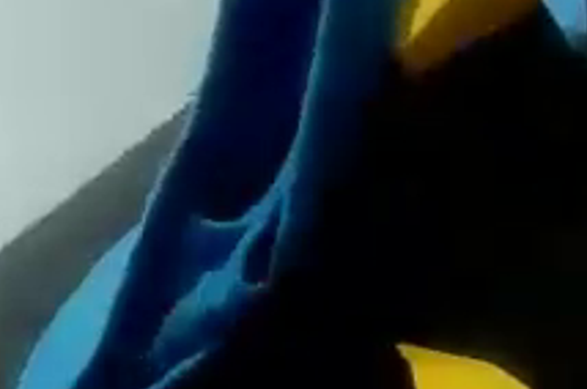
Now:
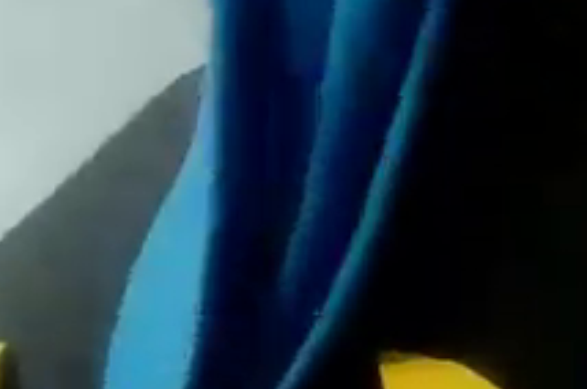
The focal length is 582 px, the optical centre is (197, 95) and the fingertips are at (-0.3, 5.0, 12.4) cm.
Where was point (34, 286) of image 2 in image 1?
[16, 293]
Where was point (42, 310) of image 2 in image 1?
[21, 314]
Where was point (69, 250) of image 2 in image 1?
[59, 267]
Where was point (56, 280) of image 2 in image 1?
[43, 295]
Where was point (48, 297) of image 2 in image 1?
[28, 302]
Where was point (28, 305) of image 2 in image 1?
[8, 310]
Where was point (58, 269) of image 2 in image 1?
[46, 284]
